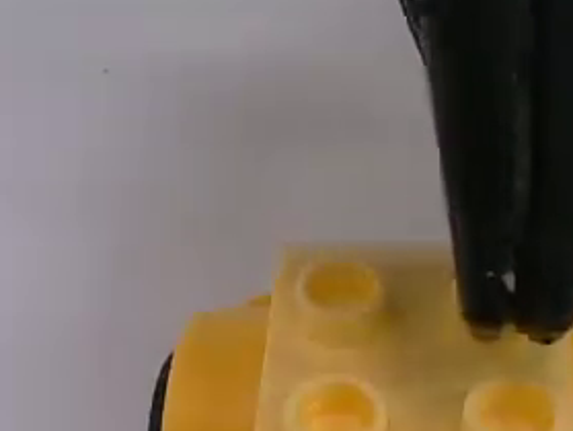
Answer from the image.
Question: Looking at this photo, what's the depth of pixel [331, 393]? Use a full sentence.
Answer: Pixel [331, 393] has a depth from the camera of 7.2 centimeters.

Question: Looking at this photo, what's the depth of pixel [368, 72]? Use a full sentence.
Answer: Pixel [368, 72] has a depth from the camera of 19.0 centimeters.

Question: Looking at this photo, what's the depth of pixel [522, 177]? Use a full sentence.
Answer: Pixel [522, 177] has a depth from the camera of 6.9 centimeters.

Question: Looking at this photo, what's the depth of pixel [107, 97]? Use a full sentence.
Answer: Pixel [107, 97] has a depth from the camera of 18.8 centimeters.

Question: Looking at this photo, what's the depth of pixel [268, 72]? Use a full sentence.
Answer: Pixel [268, 72] has a depth from the camera of 19.2 centimeters.

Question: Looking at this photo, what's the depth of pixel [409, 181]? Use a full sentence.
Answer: Pixel [409, 181] has a depth from the camera of 16.1 centimeters.

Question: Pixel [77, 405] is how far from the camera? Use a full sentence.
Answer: The camera is separated from pixel [77, 405] by 12.8 centimeters.

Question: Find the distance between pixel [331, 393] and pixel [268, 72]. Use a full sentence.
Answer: Taking depth into account, pixel [331, 393] and pixel [268, 72] are 12.9 centimeters apart.

